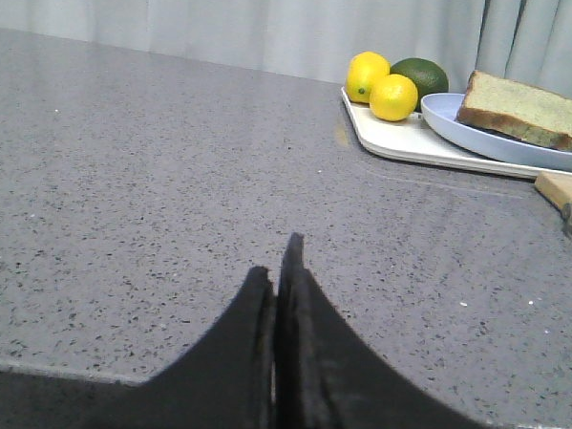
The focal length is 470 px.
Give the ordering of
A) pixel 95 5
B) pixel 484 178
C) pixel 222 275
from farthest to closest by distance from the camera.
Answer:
pixel 95 5 → pixel 484 178 → pixel 222 275

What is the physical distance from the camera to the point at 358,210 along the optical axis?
353 mm

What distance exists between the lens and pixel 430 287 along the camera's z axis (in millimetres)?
278

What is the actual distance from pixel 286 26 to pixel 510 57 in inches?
14.34

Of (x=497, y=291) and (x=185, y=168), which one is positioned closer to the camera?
(x=497, y=291)

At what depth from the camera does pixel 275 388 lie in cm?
10.6

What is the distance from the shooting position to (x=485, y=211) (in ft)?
1.277

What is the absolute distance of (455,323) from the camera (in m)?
0.251

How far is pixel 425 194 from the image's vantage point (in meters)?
0.402

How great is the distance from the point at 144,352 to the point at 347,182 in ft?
0.792

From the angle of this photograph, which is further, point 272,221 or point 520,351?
point 272,221

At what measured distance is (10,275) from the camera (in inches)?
9.02

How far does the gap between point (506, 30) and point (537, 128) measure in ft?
1.065

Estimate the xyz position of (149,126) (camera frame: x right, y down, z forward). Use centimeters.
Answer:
(-13.0, -8.4, 44.3)

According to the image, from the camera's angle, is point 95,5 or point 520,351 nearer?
point 520,351

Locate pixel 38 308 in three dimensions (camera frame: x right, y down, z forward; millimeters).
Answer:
(-111, 42, 214)

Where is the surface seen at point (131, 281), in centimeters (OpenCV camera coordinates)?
(-7.8, 3.4, 24.0)

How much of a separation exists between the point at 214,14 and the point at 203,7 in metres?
0.019

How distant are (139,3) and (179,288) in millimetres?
611

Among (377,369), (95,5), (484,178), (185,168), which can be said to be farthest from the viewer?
(95,5)

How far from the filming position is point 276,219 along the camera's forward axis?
321 mm

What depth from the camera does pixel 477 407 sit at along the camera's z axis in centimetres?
20.3

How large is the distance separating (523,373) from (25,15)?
806 mm
